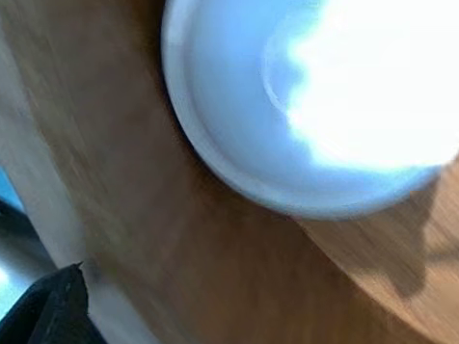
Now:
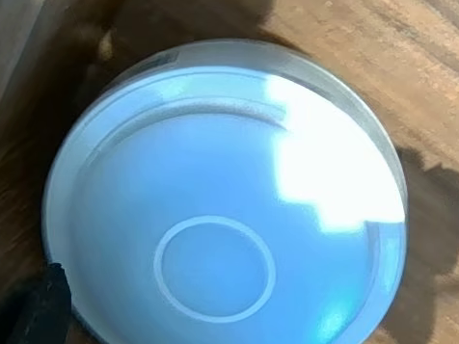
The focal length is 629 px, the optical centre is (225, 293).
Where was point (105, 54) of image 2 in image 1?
out of view
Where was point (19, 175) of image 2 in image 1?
out of view
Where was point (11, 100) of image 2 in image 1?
out of view
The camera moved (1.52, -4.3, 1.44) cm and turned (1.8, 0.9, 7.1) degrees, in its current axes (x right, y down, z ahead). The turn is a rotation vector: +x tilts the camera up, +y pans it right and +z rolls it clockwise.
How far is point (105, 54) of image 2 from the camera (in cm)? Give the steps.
Same point in image 1: out of view, so can't triangulate
Depth by eye ≈ 16.8 cm
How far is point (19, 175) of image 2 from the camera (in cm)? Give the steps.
Same point in image 1: out of view, so can't triangulate
Depth by eye ≈ 14.2 cm
